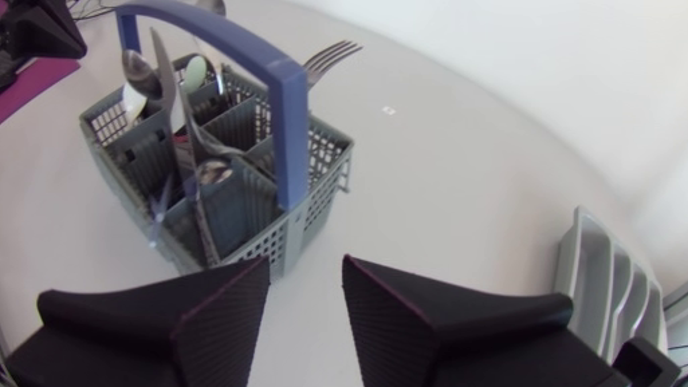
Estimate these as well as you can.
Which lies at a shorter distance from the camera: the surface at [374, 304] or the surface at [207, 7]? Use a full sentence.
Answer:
Of the surface at [374, 304] and the surface at [207, 7], the one in front from the camera's view is the surface at [374, 304].
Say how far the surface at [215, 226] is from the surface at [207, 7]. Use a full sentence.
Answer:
The segment joining the surface at [215, 226] and the surface at [207, 7] has a length of 204 mm.
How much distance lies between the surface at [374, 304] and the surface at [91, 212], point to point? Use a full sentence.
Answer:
As the crow flies, the surface at [374, 304] to the surface at [91, 212] is 356 mm.
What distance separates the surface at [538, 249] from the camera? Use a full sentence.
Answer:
The surface at [538, 249] has a depth from the camera of 359 mm.
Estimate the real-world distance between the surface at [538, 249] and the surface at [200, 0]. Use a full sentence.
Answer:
Measured in 3D, the distance from the surface at [538, 249] to the surface at [200, 0] is 500 mm.
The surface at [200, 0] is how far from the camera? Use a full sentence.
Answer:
The surface at [200, 0] lies at roughly 219 mm from the camera.
